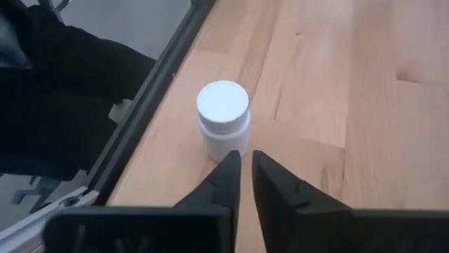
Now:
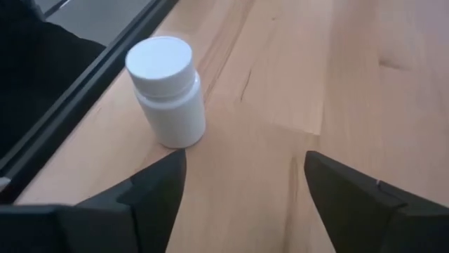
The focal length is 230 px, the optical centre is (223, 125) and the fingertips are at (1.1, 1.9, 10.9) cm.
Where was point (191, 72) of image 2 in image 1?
[246, 114]
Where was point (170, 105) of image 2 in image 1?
[228, 137]
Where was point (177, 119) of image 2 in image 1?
[231, 146]
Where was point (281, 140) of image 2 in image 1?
[312, 153]
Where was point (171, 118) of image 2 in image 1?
[226, 145]
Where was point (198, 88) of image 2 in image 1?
[248, 121]
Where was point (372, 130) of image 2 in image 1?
[390, 142]
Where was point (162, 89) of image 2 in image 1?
[224, 128]
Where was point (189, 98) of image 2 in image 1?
[243, 131]
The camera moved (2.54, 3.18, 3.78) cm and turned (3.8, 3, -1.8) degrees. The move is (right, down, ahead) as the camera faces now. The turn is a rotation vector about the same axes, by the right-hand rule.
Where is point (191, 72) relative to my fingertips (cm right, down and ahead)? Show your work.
In image 1: (246, 114)
Lens distortion: small
Without the rotation = (246, 114) rotated by (-3.8, -3, 1.8) degrees = (234, 130)
Disparity in y = 130 - 72 = 58 px
Pixels from centre = 130 - 125 = 5 px
Depth = (focal length * move down - pixels from centre * move ahead) / disparity = (230 * 3.18 - 5 * 3.78) / 58 = (731.4 - 18.9) / 58 = 712.5 / 58 = 12.3 cm
Right of the camera = (x - centre x) * depth / focal length = (191 - 223) * 12.3 / 230 = -1.7 cm
Down from the camera = (y - centre y) * depth / focal length = (72 - 125) * 12.3 / 230 = -2.8 cm
From the fingertips = (right, down, depth) - fingertips = (-1.7, -2.8, 12.3) - (1.1, 1.9, 10.9) = (-2.8, -4.7, 1.4) cm
Is that point where the fingertips would close? no
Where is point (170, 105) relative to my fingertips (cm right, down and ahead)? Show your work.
In image 1: (228, 137)
Lens distortion: small
Without the rotation = (228, 137) rotated by (-3.8, -3, 1.8) degrees = (215, 152)
Disparity in y = 152 - 105 = 47 px
Pixels from centre = 152 - 125 = 27 px
Depth = (focal length * move down - pixels from centre * move ahead) / disparity = (230 * 3.18 - 27 * 3.78) / 47 = (731.4 - 102.06) / 47 = 629.34 / 47 = 13.4 cm
Right of the camera = (x - centre x) * depth / focal length = (170 - 223) * 13.4 / 230 = -3.1 cm
Down from the camera = (y - centre y) * depth / focal length = (105 - 125) * 13.4 / 230 = -1.2 cm
From the fingertips = (right, down, depth) - fingertips = (-3.1, -1.2, 13.4) - (1.1, 1.9, 10.9) = (-4.2, -3.1, 2.5) cm
Is that point where the fingertips would close? no
